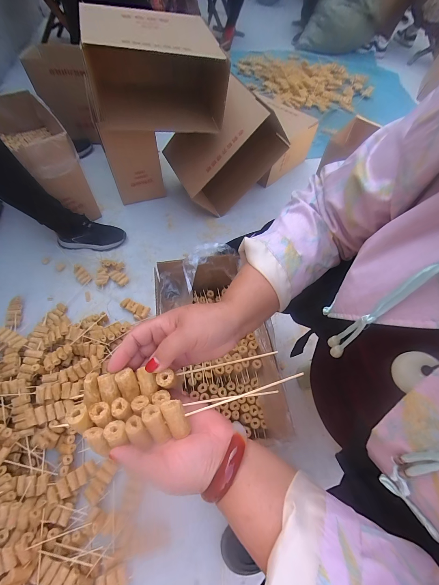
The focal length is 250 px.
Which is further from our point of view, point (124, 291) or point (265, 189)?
point (265, 189)

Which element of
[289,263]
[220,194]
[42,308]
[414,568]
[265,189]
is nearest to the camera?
[414,568]

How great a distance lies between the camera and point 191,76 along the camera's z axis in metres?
0.714

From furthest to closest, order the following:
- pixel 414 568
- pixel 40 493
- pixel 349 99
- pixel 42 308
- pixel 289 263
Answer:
pixel 349 99 → pixel 42 308 → pixel 40 493 → pixel 289 263 → pixel 414 568

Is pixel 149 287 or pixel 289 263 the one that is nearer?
pixel 289 263

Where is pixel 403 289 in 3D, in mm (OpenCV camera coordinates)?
(142, -2, 195)

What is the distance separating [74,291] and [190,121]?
684mm

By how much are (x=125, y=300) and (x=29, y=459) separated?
1.536 feet

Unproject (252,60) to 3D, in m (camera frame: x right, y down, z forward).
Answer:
(0.229, -1.647, 1.784)

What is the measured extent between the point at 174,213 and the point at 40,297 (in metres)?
0.599

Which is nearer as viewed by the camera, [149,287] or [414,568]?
[414,568]

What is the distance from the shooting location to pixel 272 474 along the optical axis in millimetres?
223

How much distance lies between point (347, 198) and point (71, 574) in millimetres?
806

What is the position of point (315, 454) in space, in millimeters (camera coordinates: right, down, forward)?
(252, 428, 648)

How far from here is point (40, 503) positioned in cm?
50.7

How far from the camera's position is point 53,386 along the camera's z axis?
583mm

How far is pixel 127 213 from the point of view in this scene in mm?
1044

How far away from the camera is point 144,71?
2.449 ft

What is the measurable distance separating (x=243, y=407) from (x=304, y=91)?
194.4 centimetres

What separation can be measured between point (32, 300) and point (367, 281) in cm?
95.8

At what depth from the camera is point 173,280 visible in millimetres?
528

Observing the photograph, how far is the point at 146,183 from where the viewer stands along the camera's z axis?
1014mm

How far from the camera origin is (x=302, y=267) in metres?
0.303
